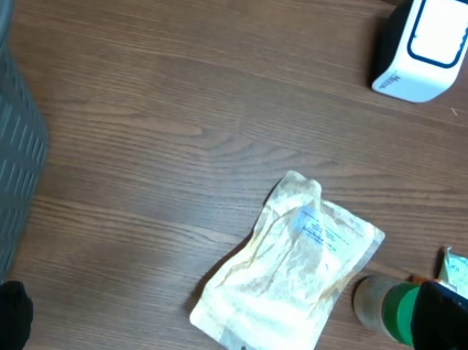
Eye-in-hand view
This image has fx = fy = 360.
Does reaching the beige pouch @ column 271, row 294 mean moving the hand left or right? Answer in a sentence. To reach the beige pouch @ column 271, row 294, the hand has to go right.
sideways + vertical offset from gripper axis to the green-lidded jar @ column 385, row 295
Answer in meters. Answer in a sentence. In the gripper's own frame, pointing the fingers straight at the green-lidded jar @ column 385, row 295 calls for a shift of 0.196 m right and 0.213 m down.
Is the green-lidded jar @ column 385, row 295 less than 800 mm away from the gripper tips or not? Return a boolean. True
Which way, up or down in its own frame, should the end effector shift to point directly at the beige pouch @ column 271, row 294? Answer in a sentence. For pointing at the beige pouch @ column 271, row 294, the required vertical shift in the gripper frame is down.
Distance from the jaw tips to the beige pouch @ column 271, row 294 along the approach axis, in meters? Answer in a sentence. To be level with the beige pouch @ column 271, row 294, the gripper must still advance 0.240 m.
